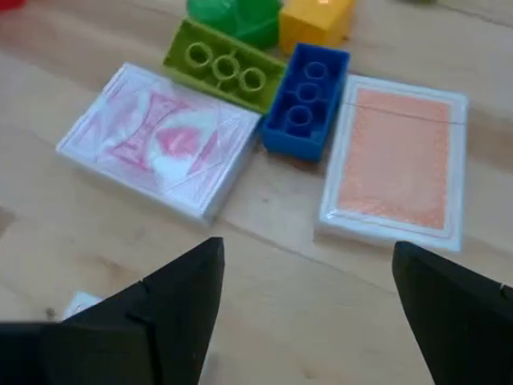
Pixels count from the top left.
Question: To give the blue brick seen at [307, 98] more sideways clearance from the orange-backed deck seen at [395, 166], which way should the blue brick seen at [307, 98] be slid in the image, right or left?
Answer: left

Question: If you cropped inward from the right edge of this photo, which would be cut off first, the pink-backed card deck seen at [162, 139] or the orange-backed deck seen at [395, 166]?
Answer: the orange-backed deck

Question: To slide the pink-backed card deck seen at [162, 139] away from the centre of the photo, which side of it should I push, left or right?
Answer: right

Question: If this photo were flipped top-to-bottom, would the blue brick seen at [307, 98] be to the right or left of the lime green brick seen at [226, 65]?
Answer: right

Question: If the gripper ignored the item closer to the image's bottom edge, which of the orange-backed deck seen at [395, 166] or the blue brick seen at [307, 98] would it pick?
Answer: the blue brick

